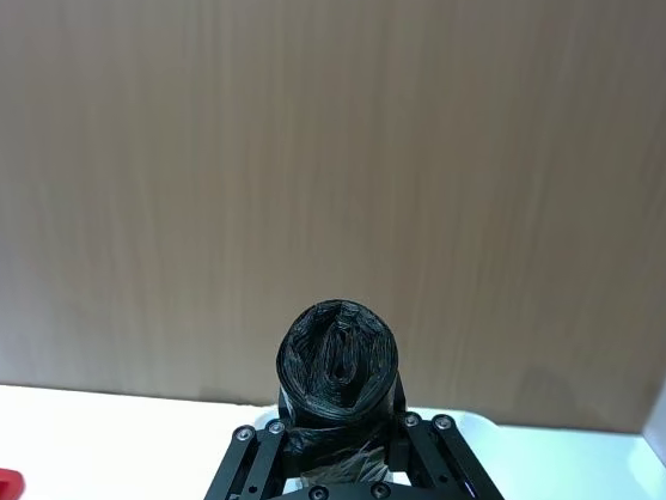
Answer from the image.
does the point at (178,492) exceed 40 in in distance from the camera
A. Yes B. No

B

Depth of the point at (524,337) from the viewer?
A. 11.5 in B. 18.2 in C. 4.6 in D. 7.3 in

B

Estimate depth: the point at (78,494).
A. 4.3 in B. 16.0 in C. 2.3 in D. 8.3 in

B

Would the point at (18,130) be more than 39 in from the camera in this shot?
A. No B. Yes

A

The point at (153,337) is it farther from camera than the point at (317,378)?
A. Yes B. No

A

